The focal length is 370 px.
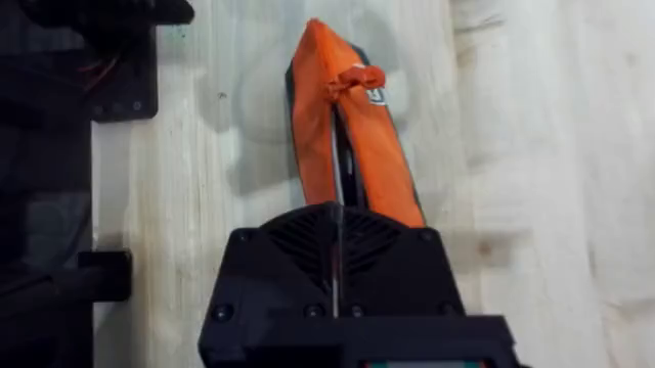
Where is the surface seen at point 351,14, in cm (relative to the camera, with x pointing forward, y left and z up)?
(35.5, -1.8, 15.6)

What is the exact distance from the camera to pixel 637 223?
309 mm

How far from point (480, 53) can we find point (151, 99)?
0.311 meters

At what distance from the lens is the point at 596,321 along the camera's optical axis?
30.5cm

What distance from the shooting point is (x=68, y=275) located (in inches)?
11.85

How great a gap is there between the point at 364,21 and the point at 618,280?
1.024ft

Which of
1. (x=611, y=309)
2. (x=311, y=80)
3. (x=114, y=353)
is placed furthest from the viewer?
(x=114, y=353)

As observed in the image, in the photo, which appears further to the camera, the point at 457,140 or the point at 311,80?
the point at 457,140

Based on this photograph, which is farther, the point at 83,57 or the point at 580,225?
the point at 83,57

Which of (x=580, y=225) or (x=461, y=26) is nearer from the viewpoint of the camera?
(x=580, y=225)

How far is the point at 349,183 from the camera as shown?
25.0cm

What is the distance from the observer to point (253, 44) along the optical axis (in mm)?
363

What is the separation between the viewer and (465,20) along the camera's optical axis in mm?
342

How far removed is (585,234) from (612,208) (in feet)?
0.103

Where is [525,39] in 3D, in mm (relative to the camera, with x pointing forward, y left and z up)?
(335, -173, 125)

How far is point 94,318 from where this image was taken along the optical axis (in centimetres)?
35.7

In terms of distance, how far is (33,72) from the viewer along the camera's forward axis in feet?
1.214

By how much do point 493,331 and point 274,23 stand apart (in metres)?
0.339

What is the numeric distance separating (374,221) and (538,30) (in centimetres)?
28.2

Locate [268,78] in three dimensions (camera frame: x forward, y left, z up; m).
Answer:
(0.358, 0.061, 0.096)

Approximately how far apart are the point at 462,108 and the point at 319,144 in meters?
0.148

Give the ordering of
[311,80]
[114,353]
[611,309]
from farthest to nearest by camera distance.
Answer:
[114,353], [611,309], [311,80]

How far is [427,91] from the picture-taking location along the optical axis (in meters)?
0.339
